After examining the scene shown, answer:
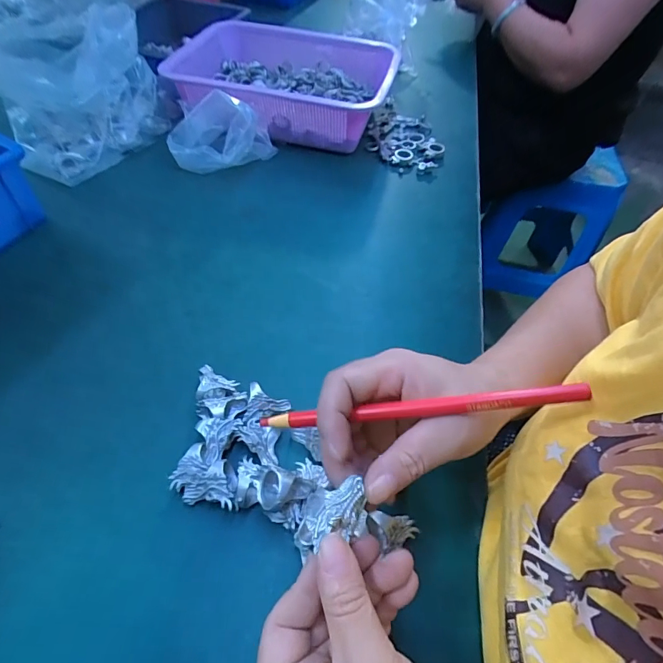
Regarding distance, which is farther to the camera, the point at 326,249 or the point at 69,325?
the point at 326,249

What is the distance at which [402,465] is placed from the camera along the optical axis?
0.660ft

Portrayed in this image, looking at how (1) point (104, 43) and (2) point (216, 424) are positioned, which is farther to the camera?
(1) point (104, 43)

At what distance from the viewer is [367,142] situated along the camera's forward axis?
568 millimetres

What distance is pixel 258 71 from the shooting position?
61.7 centimetres

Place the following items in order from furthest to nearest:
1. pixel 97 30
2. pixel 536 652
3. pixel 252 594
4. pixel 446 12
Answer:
1. pixel 446 12
2. pixel 97 30
3. pixel 252 594
4. pixel 536 652

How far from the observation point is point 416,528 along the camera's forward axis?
0.899 ft

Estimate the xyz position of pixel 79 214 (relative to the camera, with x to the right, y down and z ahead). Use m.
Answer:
(-0.297, -0.138, 0.480)

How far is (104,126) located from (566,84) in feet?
2.303

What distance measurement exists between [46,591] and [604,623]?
0.985 ft

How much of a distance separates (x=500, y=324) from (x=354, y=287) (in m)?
0.872

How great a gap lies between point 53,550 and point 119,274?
0.856ft

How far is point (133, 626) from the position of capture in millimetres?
240

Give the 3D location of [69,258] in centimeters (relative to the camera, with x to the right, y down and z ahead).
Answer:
(-27.9, -7.8, 43.3)

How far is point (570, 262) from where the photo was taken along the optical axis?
43.33 inches

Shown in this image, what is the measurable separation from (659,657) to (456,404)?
0.367 ft

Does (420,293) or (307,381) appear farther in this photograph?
(420,293)

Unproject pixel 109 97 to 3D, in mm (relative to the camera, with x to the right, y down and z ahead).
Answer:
(-297, -313, 544)

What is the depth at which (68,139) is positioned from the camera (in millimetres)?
551

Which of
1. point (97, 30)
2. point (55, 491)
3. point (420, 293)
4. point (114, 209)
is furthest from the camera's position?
point (97, 30)

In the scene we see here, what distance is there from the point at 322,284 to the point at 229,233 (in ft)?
0.411

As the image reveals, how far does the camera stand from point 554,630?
0.565 feet

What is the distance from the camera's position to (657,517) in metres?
0.155
